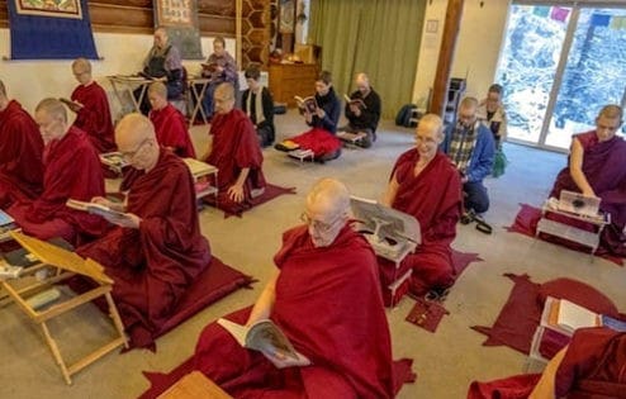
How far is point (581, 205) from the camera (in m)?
3.105
